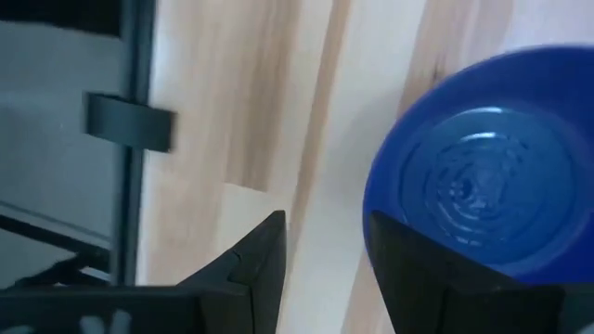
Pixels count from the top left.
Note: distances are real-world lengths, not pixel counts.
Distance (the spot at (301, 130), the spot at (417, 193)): 66 millimetres
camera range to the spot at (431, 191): 144 millimetres
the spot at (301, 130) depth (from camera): 159 millimetres
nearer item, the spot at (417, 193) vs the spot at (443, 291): the spot at (443, 291)
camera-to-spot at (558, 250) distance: 139 millimetres
